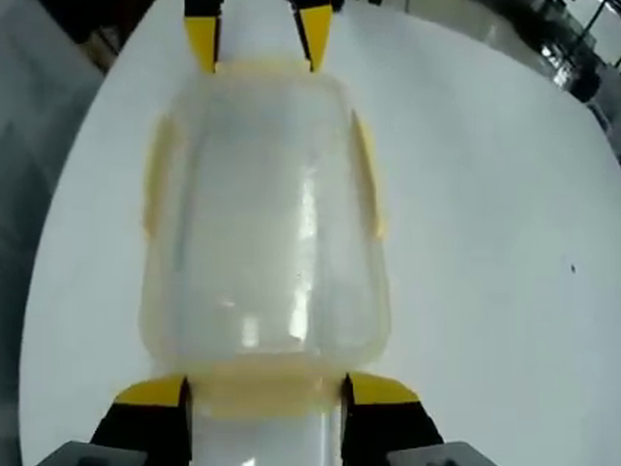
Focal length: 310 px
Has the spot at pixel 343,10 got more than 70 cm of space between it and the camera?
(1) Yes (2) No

(2)

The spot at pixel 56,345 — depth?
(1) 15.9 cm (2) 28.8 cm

(1)

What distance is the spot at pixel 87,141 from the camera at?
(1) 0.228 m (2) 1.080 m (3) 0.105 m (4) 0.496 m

(1)

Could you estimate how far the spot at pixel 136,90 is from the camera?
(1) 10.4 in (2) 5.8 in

(1)

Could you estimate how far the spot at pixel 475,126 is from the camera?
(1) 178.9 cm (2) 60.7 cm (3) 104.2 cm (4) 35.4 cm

(4)

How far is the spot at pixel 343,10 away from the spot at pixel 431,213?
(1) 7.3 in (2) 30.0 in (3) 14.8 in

(3)

